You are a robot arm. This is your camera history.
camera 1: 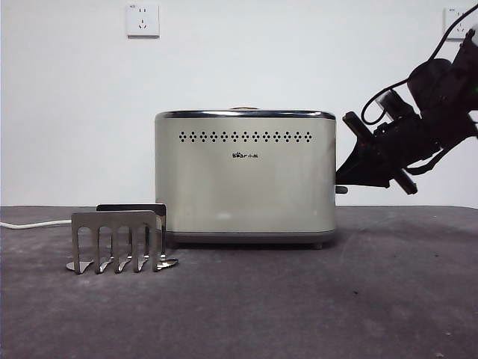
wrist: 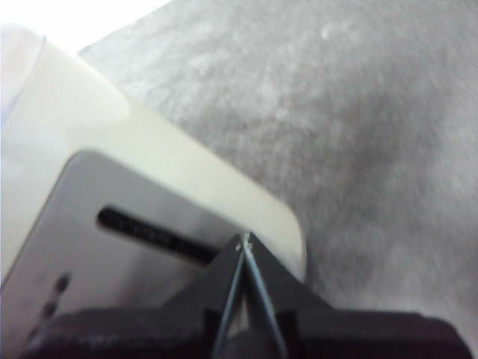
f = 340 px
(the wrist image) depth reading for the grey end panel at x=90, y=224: 10.4 centimeters.
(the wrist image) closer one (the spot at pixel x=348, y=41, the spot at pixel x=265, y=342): The spot at pixel x=265, y=342.
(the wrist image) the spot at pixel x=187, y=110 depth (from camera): 37.9 centimeters.
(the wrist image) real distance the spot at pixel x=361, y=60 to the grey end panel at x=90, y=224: 21.7 centimeters.
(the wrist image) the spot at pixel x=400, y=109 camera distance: 20.9 centimeters.
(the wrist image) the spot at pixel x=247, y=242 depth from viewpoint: 12.1 centimeters.
